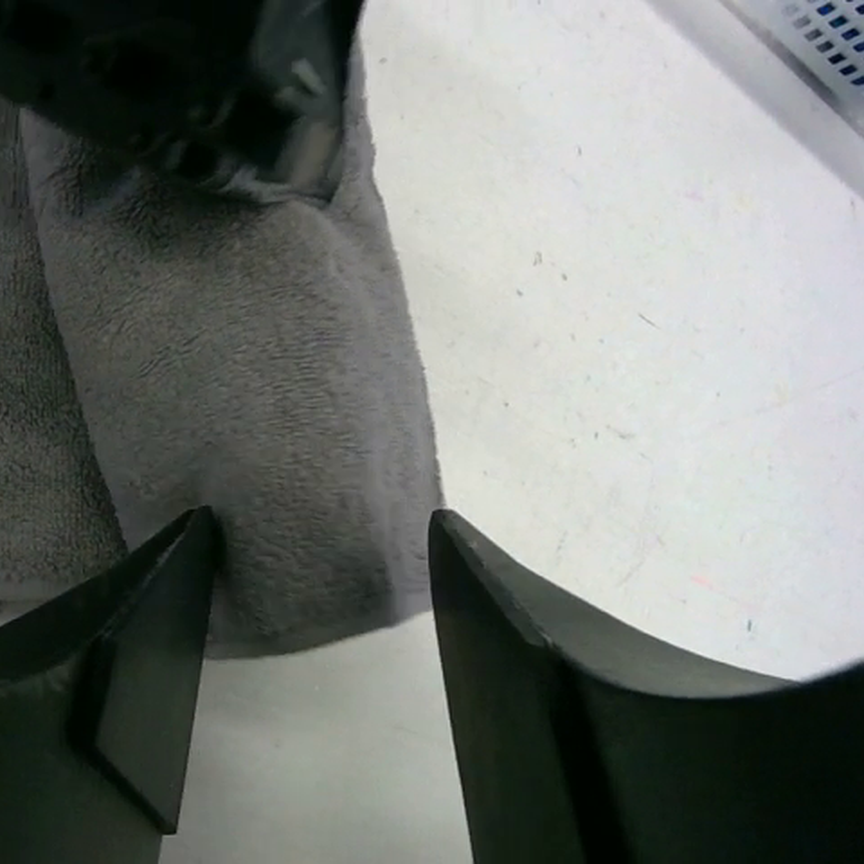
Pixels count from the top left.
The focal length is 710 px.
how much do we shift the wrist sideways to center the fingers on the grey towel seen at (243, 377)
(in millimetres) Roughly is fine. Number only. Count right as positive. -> -16
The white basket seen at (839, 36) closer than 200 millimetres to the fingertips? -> No
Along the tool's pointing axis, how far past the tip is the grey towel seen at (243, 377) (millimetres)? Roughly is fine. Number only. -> 23
